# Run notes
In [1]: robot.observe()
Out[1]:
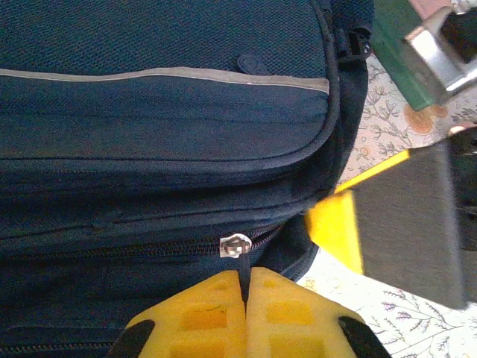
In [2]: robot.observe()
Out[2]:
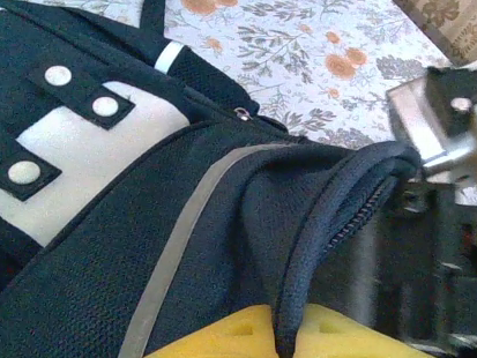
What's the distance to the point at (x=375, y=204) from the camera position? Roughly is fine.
11 cm

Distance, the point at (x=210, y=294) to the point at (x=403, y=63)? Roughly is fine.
54 cm

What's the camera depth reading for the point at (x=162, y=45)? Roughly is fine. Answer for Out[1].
14 cm

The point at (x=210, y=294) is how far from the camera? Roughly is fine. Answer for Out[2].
13 cm

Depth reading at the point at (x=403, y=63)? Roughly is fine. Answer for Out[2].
58 cm

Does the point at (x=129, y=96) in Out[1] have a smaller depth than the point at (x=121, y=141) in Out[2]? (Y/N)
Y

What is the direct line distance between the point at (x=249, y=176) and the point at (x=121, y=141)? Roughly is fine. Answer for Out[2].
15 cm

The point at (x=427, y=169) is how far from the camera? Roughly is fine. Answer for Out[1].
10 cm

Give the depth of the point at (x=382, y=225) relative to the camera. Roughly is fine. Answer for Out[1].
11 cm

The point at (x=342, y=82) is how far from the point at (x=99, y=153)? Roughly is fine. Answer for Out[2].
34 cm

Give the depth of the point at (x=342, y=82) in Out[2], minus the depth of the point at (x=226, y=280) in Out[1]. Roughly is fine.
43 cm

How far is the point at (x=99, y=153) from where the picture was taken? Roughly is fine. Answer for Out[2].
25 cm

